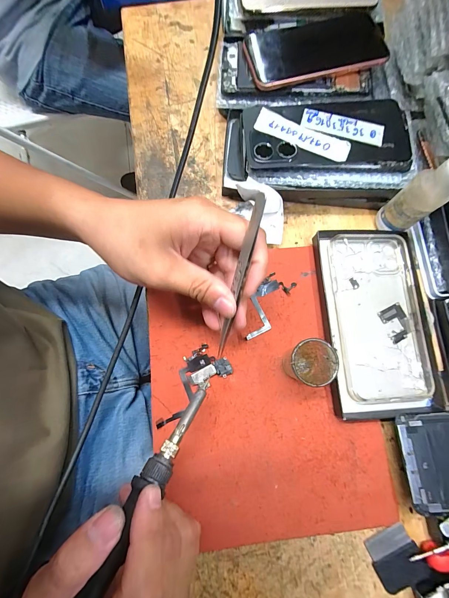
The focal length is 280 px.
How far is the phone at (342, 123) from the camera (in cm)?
27.2
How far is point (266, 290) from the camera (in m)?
0.27
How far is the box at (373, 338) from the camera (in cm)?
26.5
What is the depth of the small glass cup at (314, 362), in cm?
23.6
